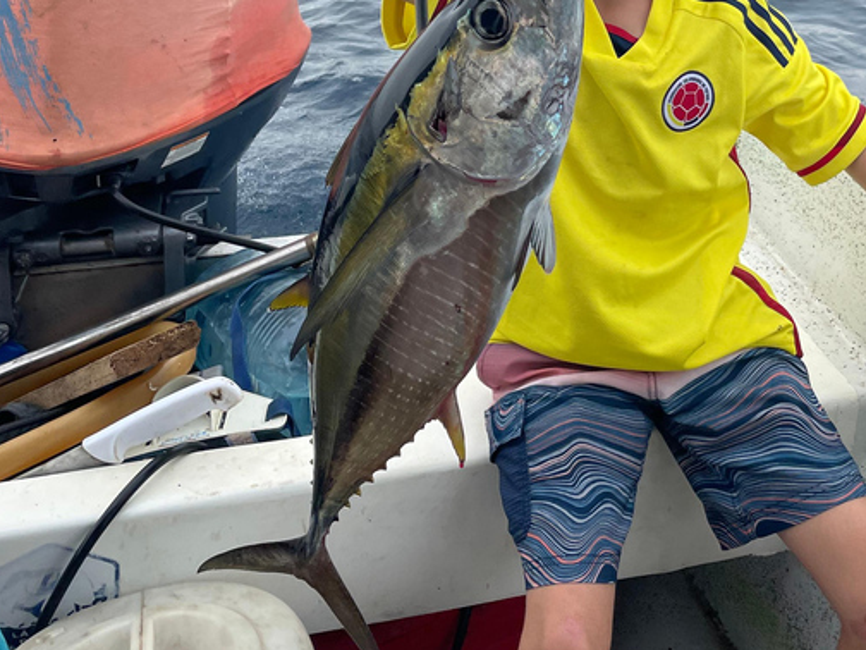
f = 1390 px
Query: Find the depth of the black hose at (x=103, y=527).
(A) 5 ft (B) 8 ft
Result: A
Query: For this image, is the wooden plank at (x=115, y=367) less than 4 ft away from the camera?
(A) Yes (B) No
Result: B
Query: Depth of the metal rail at (x=153, y=310) from the viewer?
(A) 28 ft (B) 6 ft (C) 59 ft (D) 13 ft
Result: B
Query: depth from camera for the striped board shorts at (x=707, y=435)
(A) 6 ft (B) 8 ft
Result: A
Query: Answer this for the image: the spot at (x=172, y=258) closer to the camera than the spot at (x=619, y=422)?
(A) No (B) Yes
Result: A
